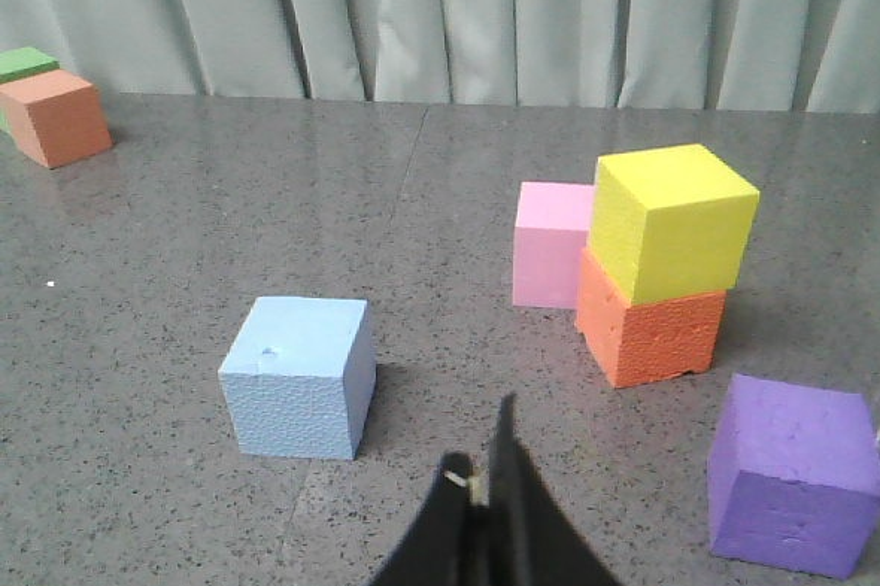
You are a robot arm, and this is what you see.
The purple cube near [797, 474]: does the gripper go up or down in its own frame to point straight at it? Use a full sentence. In gripper coordinates, pointing straight at the purple cube near [797, 474] requires the gripper to move down.
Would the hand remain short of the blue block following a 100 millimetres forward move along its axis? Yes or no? yes
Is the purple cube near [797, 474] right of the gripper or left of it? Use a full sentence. In the photo, the purple cube near [797, 474] is found to the right of the gripper.
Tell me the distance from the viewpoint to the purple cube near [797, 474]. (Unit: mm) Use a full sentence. The range from the camera to the purple cube near [797, 474] is 299 millimetres.
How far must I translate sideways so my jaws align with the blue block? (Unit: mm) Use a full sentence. Lining my fingers up with the blue block takes a sideways move of 88 millimetres to the left.
